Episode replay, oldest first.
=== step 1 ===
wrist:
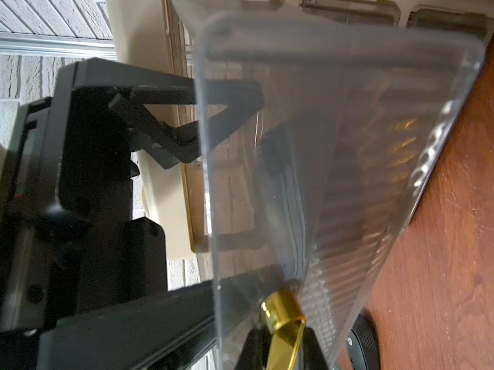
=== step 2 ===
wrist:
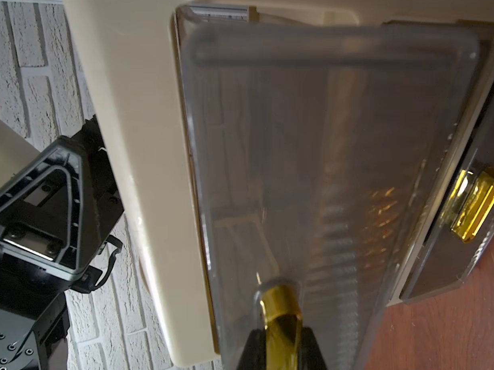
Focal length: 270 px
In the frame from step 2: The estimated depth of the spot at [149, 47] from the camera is 7.7 centimetres.
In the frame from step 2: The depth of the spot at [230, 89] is 7.3 centimetres.
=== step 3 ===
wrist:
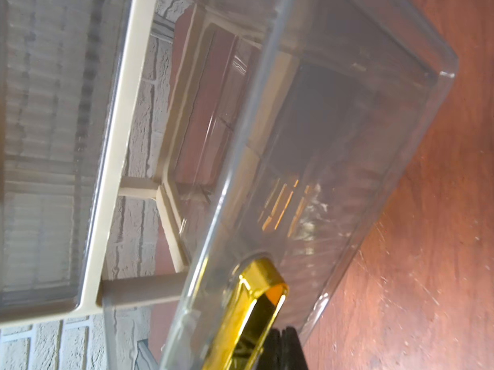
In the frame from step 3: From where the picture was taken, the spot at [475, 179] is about 13.2 centimetres away.
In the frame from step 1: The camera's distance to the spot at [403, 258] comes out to 27.8 centimetres.
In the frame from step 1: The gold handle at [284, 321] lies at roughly 8.8 centimetres from the camera.
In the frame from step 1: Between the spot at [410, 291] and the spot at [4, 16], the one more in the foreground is the spot at [410, 291].
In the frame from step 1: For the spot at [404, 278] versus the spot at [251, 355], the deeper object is the spot at [404, 278].
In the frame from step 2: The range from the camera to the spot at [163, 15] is 7.4 centimetres.
